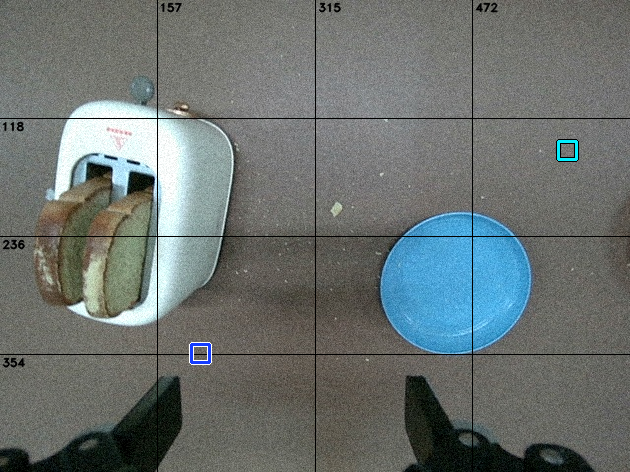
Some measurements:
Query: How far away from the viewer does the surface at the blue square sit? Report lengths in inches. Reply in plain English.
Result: Roughly 22in.
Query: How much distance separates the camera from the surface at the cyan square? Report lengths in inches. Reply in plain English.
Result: The camera is 19in from the surface at the cyan square.
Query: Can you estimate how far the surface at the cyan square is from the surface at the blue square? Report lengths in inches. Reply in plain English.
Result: They're about 23in apart.
